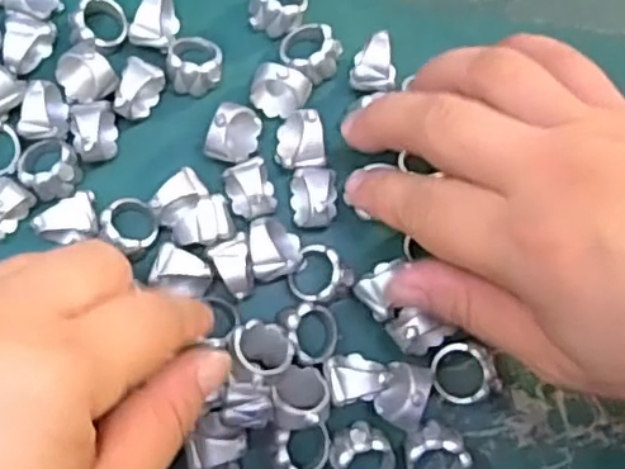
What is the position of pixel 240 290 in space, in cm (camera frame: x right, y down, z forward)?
(-2.6, 1.9, 26.2)

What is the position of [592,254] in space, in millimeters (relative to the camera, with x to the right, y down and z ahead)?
(70, 4, 203)

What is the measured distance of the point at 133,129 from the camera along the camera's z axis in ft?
0.930

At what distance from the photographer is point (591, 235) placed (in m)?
0.204

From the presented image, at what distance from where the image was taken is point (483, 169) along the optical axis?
221 millimetres

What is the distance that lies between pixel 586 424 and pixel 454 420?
47 millimetres

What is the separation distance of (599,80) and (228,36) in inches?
5.31

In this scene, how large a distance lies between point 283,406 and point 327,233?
67 mm

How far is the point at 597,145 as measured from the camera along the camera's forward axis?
0.711ft

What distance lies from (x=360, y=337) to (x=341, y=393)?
26 mm

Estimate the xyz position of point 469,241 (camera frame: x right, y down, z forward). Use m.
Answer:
(0.043, 0.001, 0.219)

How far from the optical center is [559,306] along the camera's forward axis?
209mm

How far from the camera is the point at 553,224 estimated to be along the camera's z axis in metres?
0.206

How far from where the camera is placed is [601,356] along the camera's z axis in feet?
0.692

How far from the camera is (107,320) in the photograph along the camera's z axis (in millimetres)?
191

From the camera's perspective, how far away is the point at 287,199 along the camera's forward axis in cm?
28.3
